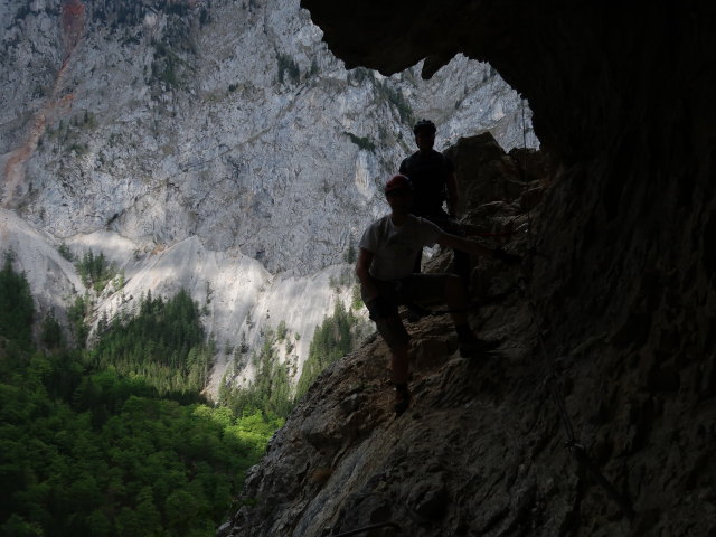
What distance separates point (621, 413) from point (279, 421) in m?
75.5

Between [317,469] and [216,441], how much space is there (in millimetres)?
58811

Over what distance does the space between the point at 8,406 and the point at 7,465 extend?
14.3 meters

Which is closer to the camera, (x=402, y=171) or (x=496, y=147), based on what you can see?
(x=402, y=171)

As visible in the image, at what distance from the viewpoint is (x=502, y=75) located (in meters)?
8.20

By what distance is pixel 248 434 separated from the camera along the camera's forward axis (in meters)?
69.6

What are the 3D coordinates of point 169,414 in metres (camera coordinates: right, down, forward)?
(-22.68, 17.57, 71.75)

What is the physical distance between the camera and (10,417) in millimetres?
58594

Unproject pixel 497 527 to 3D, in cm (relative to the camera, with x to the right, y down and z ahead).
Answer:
(98, 182, 420)

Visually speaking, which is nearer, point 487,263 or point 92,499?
point 487,263

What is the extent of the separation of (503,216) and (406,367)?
4.27 m

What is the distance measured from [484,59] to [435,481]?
5734 millimetres

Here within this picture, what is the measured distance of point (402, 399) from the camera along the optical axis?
21.8ft

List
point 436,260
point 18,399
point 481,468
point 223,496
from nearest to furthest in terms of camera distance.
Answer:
point 481,468 < point 436,260 < point 223,496 < point 18,399

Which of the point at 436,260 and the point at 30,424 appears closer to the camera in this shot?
the point at 436,260

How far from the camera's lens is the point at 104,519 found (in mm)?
42938

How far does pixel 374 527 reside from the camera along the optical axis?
15.3ft

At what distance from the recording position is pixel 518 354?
576cm

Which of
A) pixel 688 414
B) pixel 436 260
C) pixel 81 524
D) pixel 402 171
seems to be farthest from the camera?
pixel 81 524

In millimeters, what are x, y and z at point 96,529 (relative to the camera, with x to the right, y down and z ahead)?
(-18507, 18507, 42250)

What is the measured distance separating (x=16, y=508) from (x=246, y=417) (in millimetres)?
34549

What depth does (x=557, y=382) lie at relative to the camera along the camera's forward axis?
4.82m

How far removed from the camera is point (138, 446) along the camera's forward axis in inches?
2315
